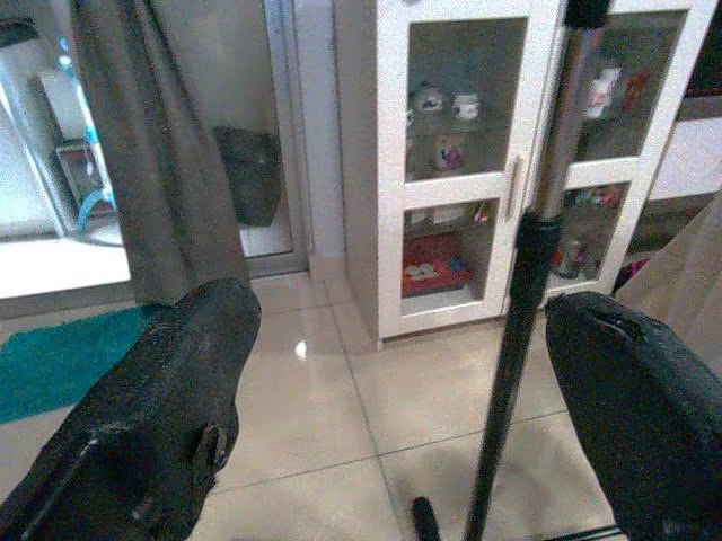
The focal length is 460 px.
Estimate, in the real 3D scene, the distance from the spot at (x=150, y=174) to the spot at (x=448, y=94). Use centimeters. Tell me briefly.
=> Best guess: 68.5 cm.
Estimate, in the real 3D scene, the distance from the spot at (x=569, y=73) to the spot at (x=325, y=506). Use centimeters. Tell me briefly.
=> Best guess: 85.5 cm.
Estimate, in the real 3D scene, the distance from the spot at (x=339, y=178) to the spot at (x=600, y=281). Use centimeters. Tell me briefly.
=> Best guess: 78.3 cm.
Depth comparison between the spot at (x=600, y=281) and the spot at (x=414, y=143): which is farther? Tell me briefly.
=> It would be the spot at (x=600, y=281).
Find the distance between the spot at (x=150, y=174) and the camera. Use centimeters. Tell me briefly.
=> Close to 100.5 cm.
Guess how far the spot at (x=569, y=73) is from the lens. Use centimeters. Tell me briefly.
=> Somewhere near 27.0 cm.
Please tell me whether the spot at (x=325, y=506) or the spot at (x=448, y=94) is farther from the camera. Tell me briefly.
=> The spot at (x=448, y=94), by depth.
